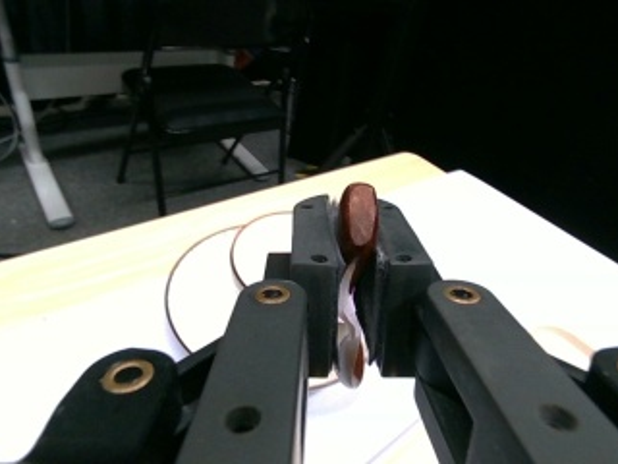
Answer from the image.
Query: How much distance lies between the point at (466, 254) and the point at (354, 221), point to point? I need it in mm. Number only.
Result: 439
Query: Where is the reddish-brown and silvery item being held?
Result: It is held between the two black gripper fingers.
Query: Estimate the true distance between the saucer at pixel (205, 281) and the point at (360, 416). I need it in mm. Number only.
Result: 167
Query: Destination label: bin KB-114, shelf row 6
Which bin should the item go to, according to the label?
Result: Bin KB-114
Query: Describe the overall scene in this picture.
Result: A black robotic gripper holds a utensil with a reddish-brown handle above a brightly lit table. Pale round items with thin dark rims lie on the table. Behind it are a dark folding chair, a grey floor and a black backdrop.
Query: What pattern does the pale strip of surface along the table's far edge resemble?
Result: Woodgrain
